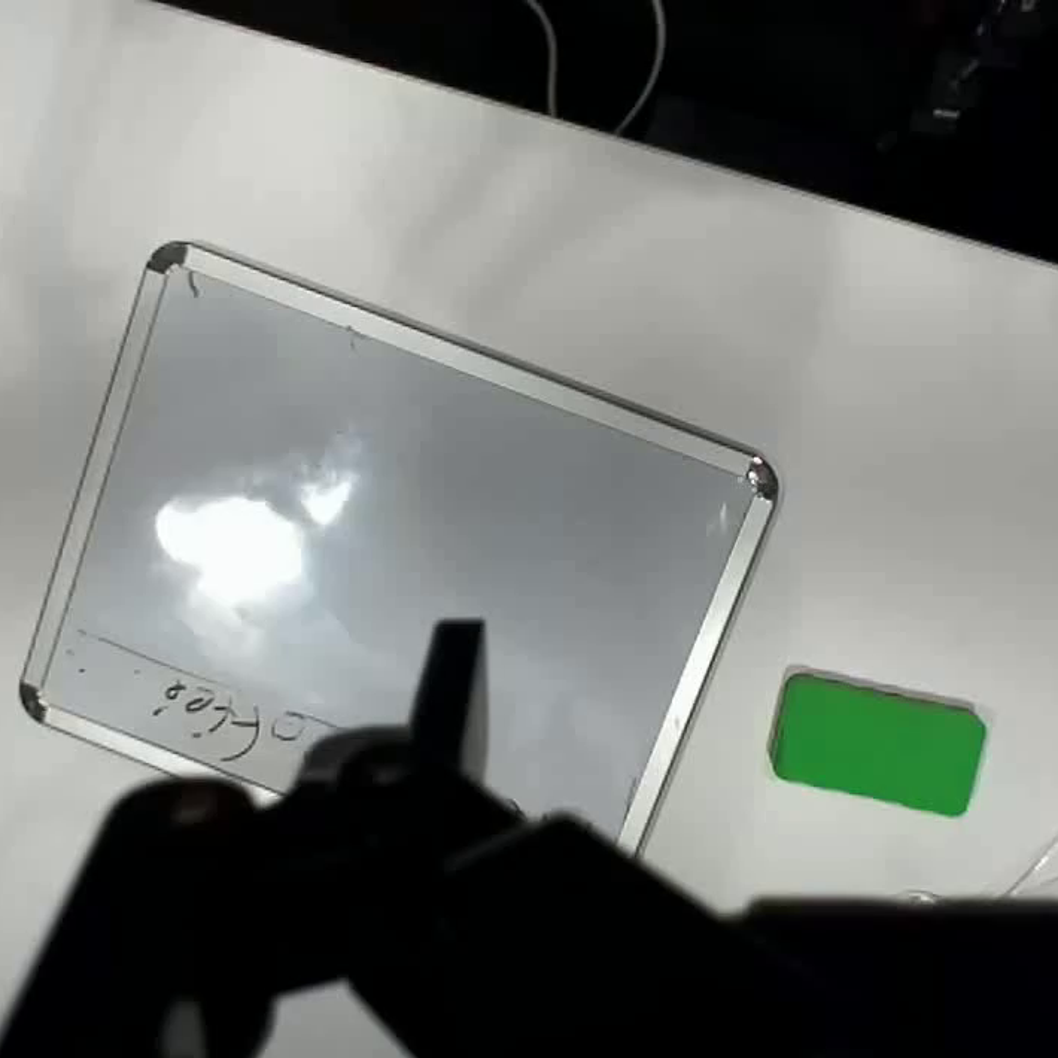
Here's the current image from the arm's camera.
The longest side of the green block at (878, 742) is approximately 11 centimeters.
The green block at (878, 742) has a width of 6 centimeters.
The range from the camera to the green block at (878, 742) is 57 centimeters.
